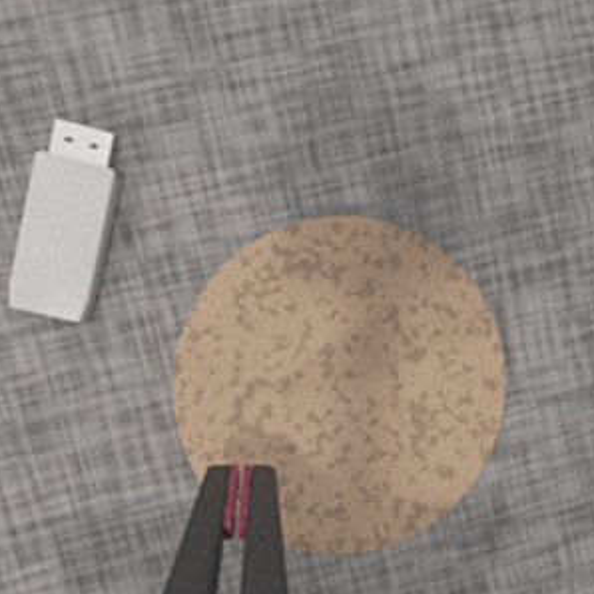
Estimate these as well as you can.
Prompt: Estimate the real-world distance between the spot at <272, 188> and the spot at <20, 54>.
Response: 7.2 cm

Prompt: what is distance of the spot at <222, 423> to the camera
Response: 14.4 cm

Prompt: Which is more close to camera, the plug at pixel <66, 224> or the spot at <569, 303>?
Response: the plug at pixel <66, 224>

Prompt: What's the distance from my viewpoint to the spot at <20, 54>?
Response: 14.9 cm

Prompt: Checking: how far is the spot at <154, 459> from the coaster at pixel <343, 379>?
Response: 5.7 cm

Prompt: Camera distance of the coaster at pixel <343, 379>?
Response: 15.0 cm

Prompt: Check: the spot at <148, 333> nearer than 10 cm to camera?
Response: no

